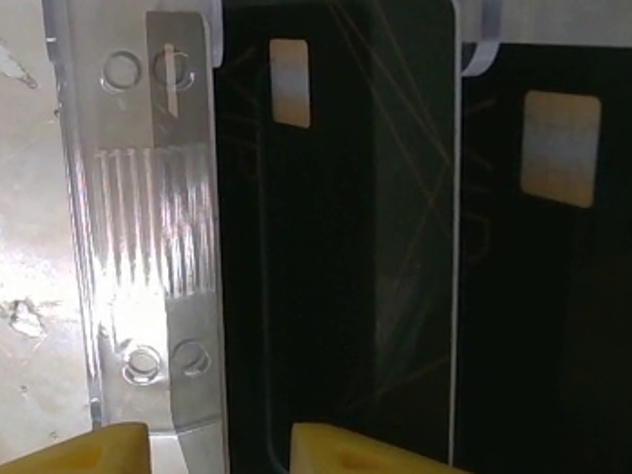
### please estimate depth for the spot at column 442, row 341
8.0 cm

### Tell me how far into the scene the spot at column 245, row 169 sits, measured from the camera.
10.3 cm

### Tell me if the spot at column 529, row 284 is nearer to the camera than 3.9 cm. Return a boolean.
false

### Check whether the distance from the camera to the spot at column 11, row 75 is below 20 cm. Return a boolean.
true

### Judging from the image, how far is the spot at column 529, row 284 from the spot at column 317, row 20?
3.8 cm

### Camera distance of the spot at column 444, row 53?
7.0 cm

